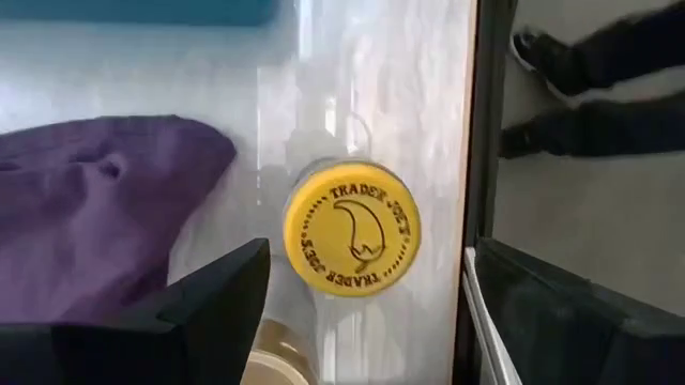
will need to grip the yellow-lidded jar at (x=350, y=220), how wide is it
Answer:
46 millimeters or so.
Depth estimate for the yellow-lidded jar at (x=350, y=220), please.
Answer:
Roughly 117 millimeters.
